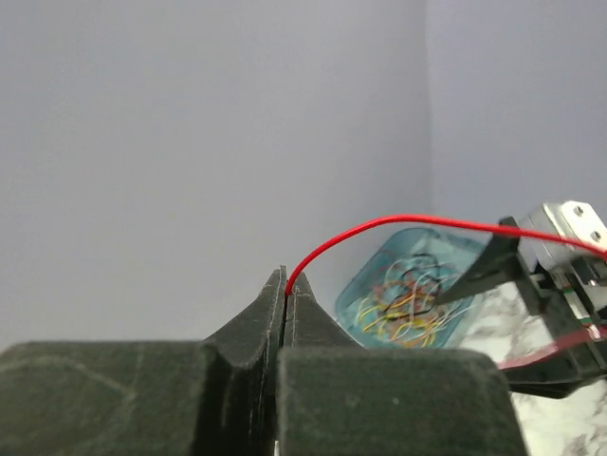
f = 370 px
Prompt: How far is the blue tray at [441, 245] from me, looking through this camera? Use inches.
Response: ~39.8 inches.

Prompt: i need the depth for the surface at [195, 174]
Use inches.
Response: ~21.9 inches.

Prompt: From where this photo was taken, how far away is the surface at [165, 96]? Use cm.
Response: ~48.9 centimeters.

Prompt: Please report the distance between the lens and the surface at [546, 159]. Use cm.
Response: ~75.0 centimeters.

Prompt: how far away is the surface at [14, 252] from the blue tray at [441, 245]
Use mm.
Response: ~917 millimeters.

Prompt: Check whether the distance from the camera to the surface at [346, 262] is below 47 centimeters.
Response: Nope.

